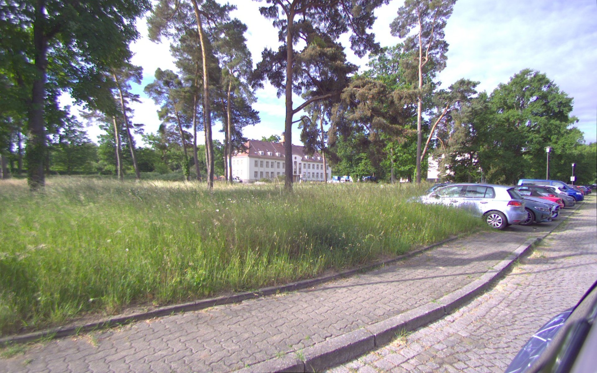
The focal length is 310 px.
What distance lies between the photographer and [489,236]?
8.03 metres

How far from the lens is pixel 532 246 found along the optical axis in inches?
282

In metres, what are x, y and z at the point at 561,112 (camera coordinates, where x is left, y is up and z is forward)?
(-59.04, 14.95, 68.18)

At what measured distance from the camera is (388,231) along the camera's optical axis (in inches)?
254

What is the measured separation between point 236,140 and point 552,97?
6615 cm

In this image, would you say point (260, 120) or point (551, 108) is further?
point (551, 108)

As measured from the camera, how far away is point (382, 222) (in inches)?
260

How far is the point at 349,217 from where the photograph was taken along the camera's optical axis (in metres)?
5.64

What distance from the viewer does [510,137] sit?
6930cm

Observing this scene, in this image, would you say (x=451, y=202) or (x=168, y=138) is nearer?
(x=451, y=202)

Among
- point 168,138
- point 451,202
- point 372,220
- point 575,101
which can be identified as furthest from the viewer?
point 575,101

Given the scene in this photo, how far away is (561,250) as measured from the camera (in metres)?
7.07

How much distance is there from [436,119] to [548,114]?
27.1 metres

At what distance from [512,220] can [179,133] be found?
179 ft

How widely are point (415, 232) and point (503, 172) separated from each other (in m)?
77.5

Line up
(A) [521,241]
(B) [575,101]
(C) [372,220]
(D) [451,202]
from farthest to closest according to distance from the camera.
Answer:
1. (B) [575,101]
2. (D) [451,202]
3. (A) [521,241]
4. (C) [372,220]

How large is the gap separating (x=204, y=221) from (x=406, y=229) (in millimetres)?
4223

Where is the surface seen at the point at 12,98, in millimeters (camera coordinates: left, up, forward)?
(11329, 3279, 12422)

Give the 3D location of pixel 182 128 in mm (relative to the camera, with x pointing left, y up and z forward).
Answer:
(19226, 8948, 52759)

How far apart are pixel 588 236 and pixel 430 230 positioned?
585cm

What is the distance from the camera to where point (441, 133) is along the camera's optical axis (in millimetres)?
56897

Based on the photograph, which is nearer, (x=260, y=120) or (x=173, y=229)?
(x=173, y=229)

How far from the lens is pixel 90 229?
479cm
